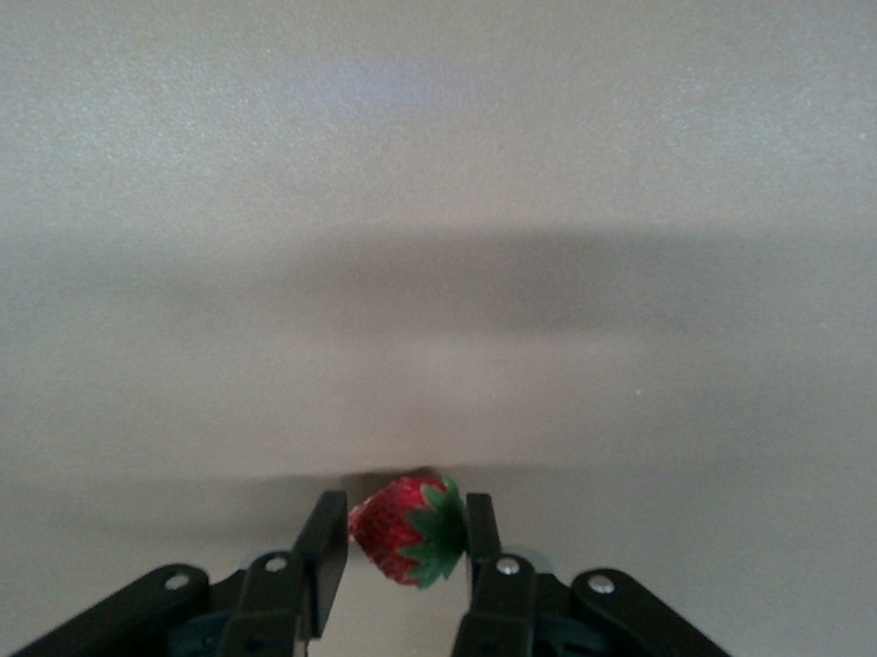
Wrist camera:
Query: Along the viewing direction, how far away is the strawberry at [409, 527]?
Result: approx. 14.6 centimetres
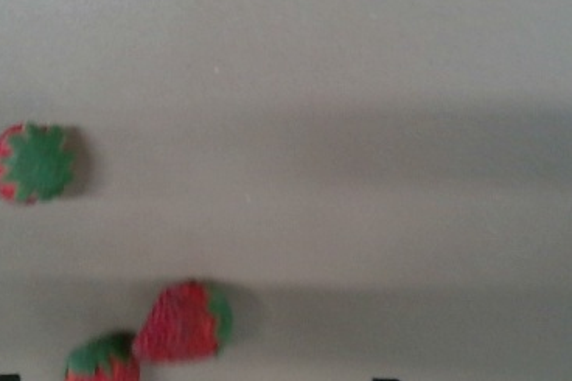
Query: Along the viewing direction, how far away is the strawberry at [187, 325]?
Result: approx. 23.3 centimetres
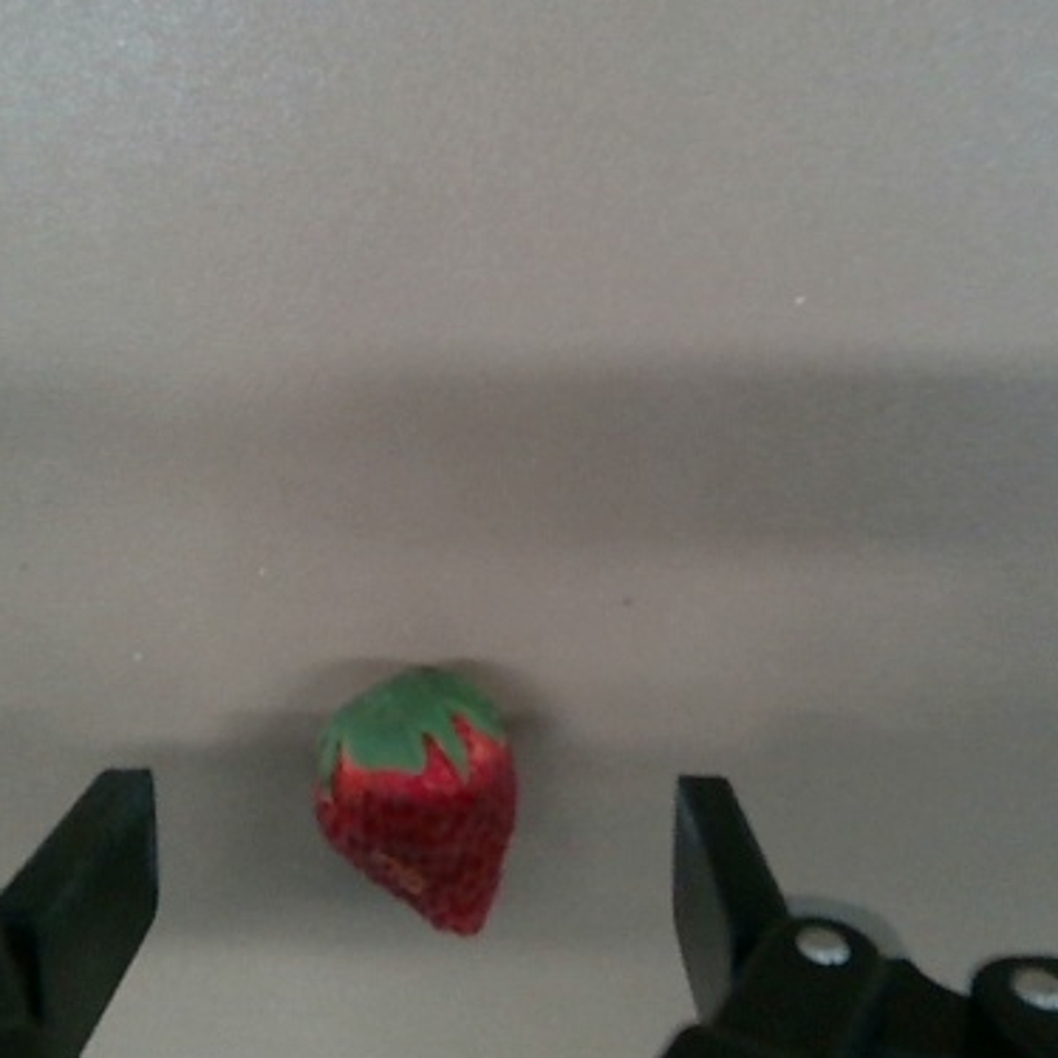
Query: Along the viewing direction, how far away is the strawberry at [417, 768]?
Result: approx. 16.2 centimetres
